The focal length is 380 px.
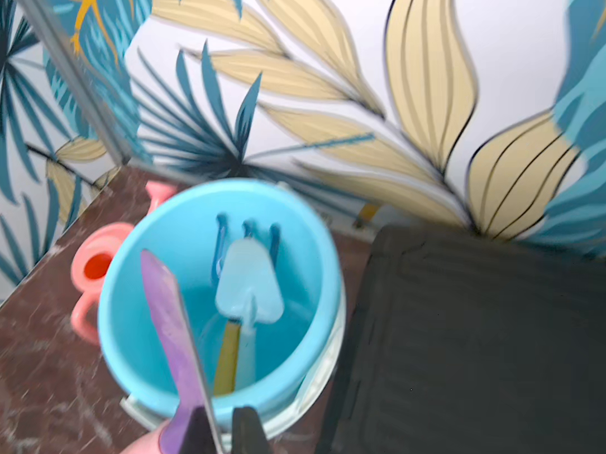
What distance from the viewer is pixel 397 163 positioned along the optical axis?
0.42 meters

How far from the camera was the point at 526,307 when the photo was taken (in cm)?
35.0

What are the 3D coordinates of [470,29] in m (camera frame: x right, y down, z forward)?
(0.121, -0.138, 0.310)

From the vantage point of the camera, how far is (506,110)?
1.131 ft

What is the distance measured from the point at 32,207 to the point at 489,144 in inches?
26.10

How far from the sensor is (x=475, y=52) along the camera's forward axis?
32.0 cm

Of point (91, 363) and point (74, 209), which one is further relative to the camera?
point (74, 209)

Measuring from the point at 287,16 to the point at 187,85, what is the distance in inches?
7.04

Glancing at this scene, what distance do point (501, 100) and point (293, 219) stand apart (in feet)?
0.62

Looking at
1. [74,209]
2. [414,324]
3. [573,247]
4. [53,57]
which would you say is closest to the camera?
[414,324]

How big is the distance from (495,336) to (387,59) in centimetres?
23.1

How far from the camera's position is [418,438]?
316 mm

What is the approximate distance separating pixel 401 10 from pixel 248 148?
0.25 m

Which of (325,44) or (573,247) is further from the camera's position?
(573,247)

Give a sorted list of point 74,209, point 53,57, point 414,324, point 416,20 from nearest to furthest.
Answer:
point 416,20, point 414,324, point 53,57, point 74,209

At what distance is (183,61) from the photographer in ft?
1.45

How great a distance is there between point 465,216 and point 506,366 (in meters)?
0.15

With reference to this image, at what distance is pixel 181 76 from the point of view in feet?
1.51

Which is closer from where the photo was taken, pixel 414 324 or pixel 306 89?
pixel 414 324

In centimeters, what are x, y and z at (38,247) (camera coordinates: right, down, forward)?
(-48.8, 3.8, 61.3)

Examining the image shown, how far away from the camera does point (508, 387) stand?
330mm

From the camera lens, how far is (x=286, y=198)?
0.31 m

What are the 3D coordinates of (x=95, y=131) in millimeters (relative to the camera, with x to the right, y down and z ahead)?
(-357, -154, 586)
